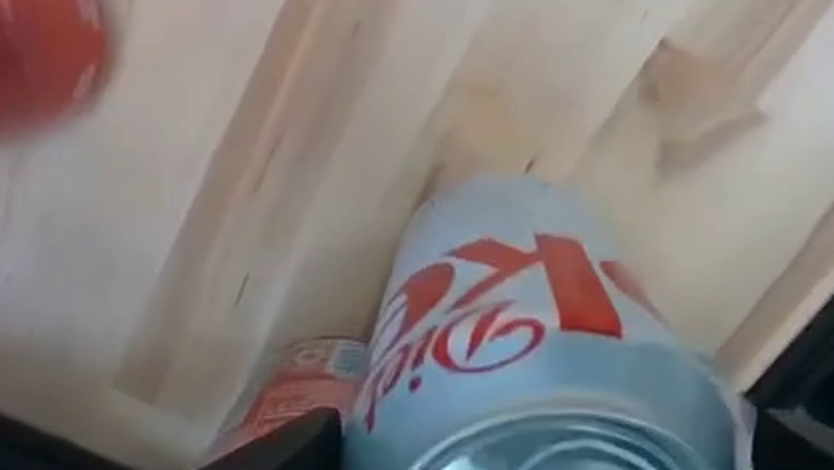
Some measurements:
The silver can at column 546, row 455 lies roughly 22 mm from the fingertips.
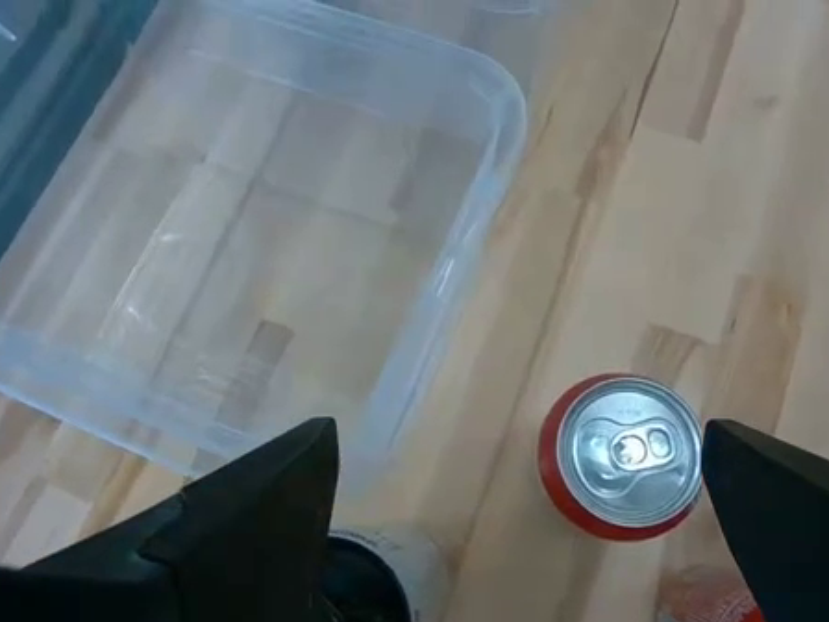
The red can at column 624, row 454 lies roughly 123 mm from the fingertips.
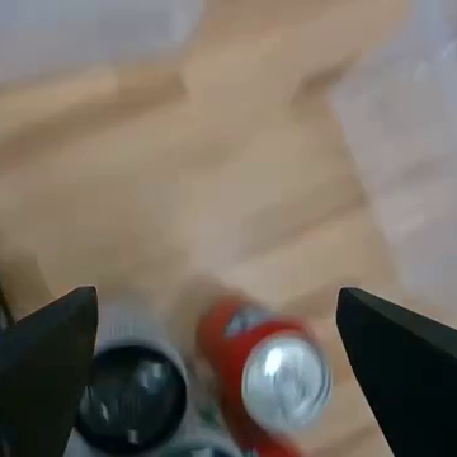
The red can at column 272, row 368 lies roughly 141 mm from the fingertips.
